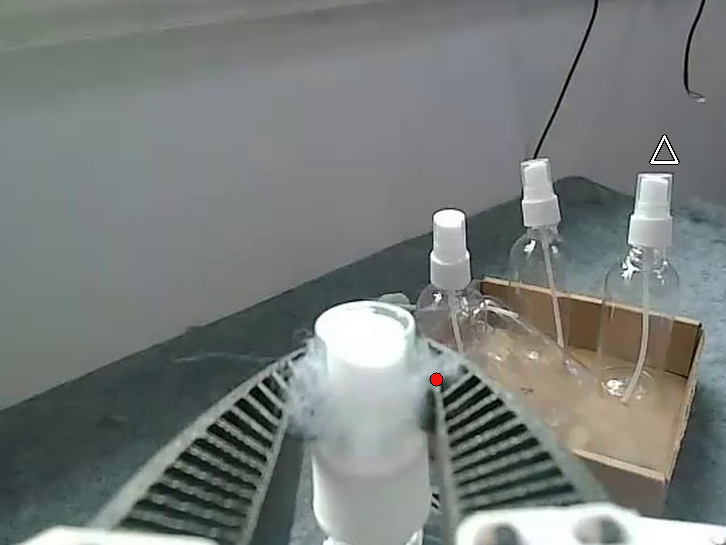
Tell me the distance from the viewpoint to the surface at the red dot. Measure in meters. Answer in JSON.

{"answer_m": 0.118}

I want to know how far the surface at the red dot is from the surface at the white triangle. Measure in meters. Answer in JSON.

{"answer_m": 0.939}

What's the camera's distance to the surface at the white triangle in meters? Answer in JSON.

{"answer_m": 0.921}

